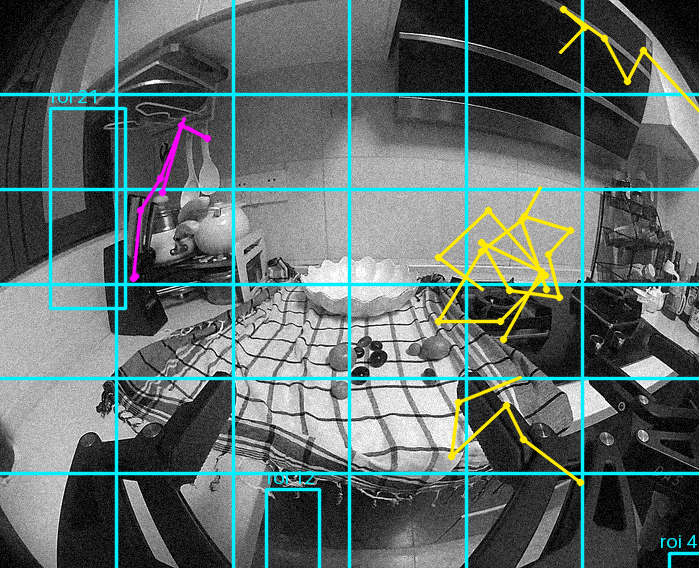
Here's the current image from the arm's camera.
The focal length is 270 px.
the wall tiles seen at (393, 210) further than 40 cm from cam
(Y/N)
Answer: Y
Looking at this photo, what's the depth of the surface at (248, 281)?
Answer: 68.5 cm
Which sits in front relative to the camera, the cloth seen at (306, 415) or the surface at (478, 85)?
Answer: the cloth seen at (306, 415)
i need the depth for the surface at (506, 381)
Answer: 35.3 cm
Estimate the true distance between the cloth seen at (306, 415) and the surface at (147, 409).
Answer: 26.8 cm
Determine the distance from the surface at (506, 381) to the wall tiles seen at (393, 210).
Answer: 54.3 cm
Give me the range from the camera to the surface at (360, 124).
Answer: 62.6 cm
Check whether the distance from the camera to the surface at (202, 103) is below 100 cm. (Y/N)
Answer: Y
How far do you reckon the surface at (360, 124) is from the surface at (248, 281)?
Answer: 52.6 cm
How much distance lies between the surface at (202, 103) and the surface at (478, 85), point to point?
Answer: 69.7 cm
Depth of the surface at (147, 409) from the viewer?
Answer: 31.5 cm
